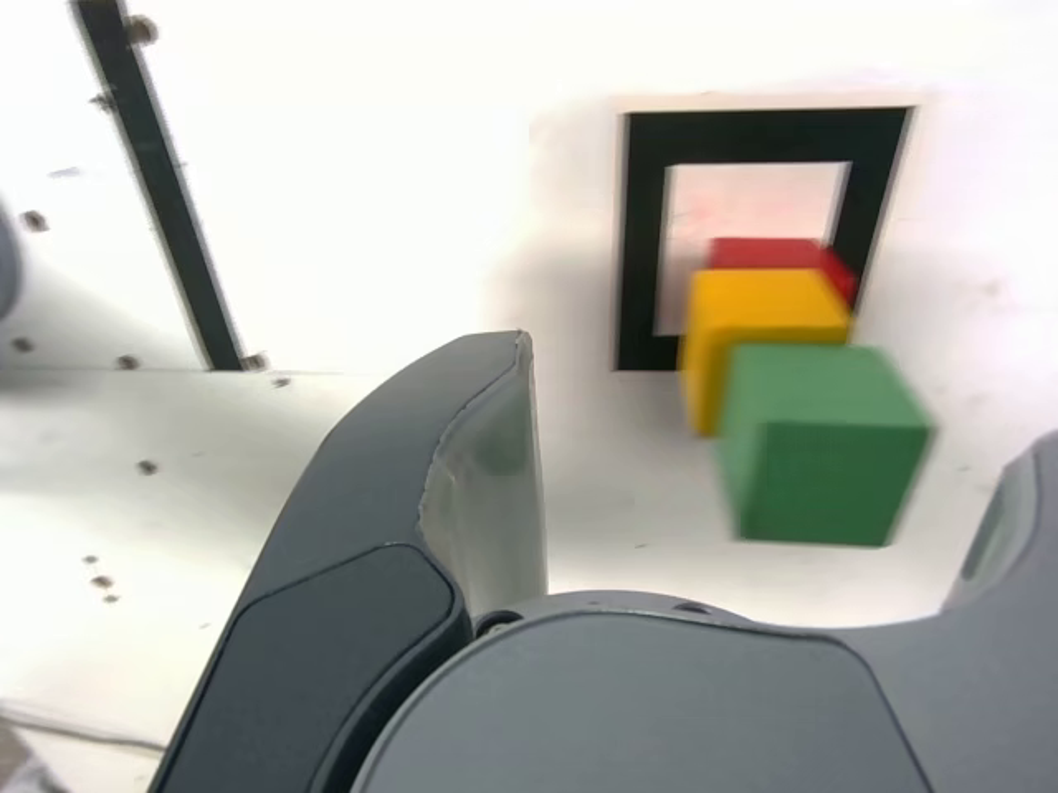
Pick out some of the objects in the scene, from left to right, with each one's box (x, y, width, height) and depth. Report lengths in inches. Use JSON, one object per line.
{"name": "yellow cube", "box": [679, 269, 171, 167], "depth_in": 7.4}
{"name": "red cube", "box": [706, 238, 150, 68], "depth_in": 9.4}
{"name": "green cube", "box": [717, 344, 215, 203], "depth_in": 5.9}

